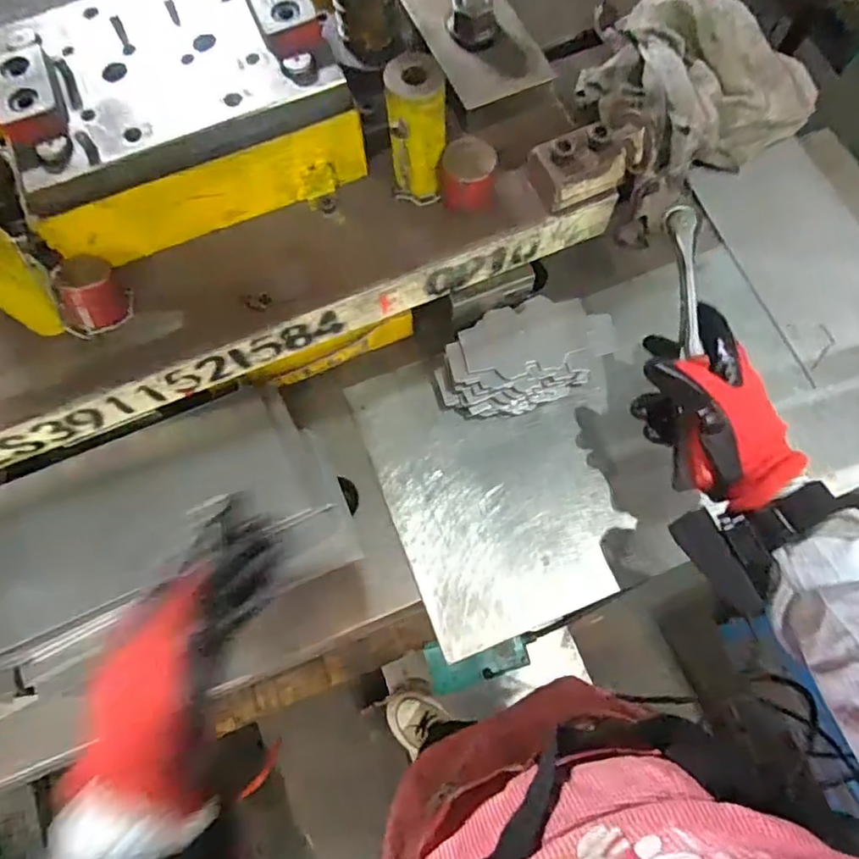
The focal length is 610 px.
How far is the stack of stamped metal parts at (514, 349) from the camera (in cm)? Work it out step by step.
Endpoints: (436, 386), (613, 326)
Real size ≈ 16.5 cm
Apparent size = √((613 - 436)² + (386 - 326)²) = 187 px
Depth = focal length · real size / apparent size = 610 · 16.5 / 187 = 53.8 cm
